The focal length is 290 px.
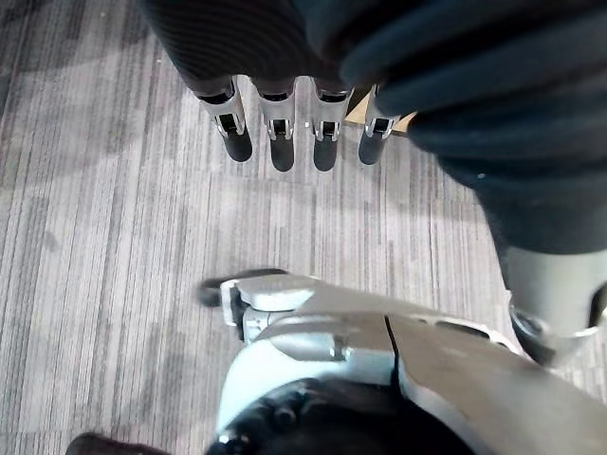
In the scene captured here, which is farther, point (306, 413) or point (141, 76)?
point (141, 76)

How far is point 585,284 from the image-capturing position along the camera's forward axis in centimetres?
10.2

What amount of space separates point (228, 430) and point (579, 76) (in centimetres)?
14.4

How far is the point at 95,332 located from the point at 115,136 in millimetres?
371

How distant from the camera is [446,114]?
0.072m

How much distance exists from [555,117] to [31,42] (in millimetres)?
829

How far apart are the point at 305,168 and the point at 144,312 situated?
0.432 meters

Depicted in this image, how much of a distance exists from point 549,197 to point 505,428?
0.079m

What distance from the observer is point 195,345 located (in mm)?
565

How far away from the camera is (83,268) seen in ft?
1.722

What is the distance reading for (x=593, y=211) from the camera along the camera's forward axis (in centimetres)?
7.9

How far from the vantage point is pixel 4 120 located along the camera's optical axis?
0.507m

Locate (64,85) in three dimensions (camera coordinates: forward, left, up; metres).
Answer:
(0.546, 0.472, 0.288)

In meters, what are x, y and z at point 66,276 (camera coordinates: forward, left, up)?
(0.516, 0.440, -0.072)

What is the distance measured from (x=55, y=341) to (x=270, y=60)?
2.147 ft

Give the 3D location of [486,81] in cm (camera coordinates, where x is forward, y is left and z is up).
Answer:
(6.4, -3.9, 3.4)

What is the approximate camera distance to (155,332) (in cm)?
54.7

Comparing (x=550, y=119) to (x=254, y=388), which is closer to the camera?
(x=550, y=119)

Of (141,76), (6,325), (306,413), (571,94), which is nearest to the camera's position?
(571,94)

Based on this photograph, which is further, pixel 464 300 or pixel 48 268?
pixel 464 300

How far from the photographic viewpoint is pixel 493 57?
0.062 metres

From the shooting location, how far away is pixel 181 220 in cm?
58.4

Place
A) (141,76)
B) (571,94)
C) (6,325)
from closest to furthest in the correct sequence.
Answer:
1. (571,94)
2. (6,325)
3. (141,76)
